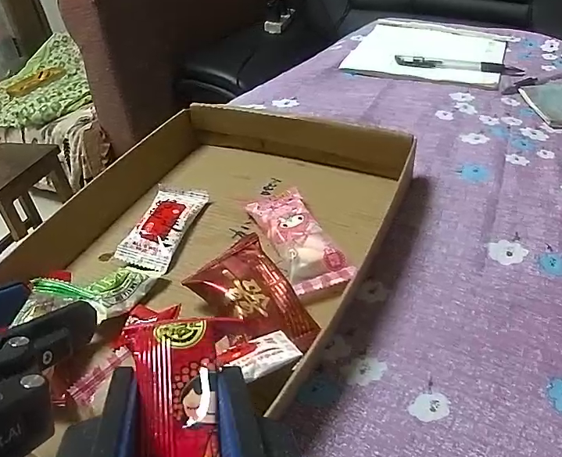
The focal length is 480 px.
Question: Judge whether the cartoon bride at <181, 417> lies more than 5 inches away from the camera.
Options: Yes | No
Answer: No

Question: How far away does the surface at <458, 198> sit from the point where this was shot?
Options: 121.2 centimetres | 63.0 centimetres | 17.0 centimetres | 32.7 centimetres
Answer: 32.7 centimetres

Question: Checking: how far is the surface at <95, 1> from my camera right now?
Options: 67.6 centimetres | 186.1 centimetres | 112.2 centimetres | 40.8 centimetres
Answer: 112.2 centimetres

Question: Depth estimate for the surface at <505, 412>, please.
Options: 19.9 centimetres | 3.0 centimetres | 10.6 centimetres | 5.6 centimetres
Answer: 19.9 centimetres

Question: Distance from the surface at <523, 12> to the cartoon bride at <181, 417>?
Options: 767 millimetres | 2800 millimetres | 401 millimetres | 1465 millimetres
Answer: 1465 millimetres

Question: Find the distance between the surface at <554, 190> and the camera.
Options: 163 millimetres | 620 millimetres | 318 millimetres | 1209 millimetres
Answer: 318 millimetres

